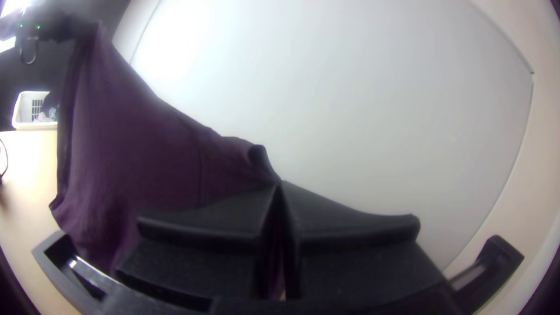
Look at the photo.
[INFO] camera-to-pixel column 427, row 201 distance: 485 mm
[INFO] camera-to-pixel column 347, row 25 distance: 553 mm
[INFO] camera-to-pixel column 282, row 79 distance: 616 mm
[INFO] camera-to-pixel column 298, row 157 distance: 606 mm
